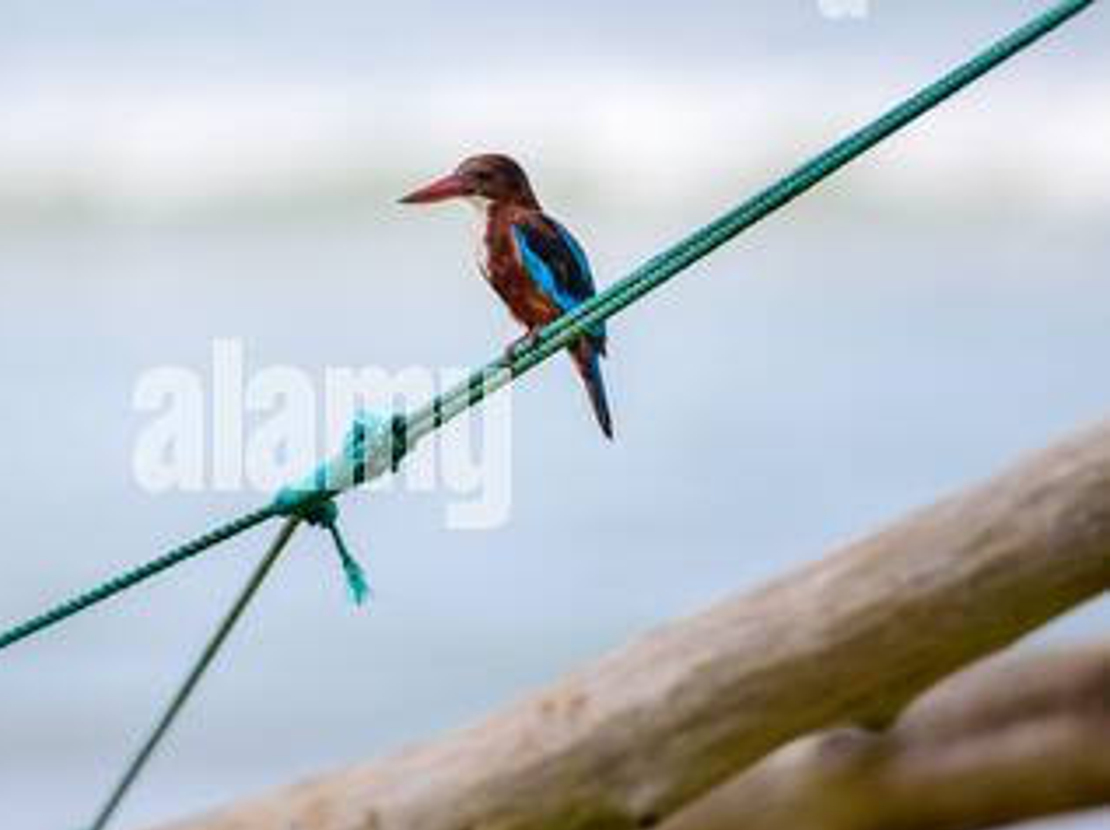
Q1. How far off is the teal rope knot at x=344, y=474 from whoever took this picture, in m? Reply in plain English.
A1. I'd estimate 2.50 meters.

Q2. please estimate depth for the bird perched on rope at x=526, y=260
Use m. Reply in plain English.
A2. Around 2.67 meters.

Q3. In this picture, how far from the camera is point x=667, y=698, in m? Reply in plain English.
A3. Looks like 2.60 meters.

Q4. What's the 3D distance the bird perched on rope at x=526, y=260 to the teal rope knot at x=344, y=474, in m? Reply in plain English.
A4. About 0.27 meters.

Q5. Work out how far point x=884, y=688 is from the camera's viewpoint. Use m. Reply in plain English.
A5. It's 2.61 meters away.

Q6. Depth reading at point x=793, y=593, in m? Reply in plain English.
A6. About 2.58 meters from the camera.

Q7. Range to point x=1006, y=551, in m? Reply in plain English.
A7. The depth is 2.54 meters.

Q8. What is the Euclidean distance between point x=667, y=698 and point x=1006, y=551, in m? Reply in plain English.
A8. roughly 0.27 meters

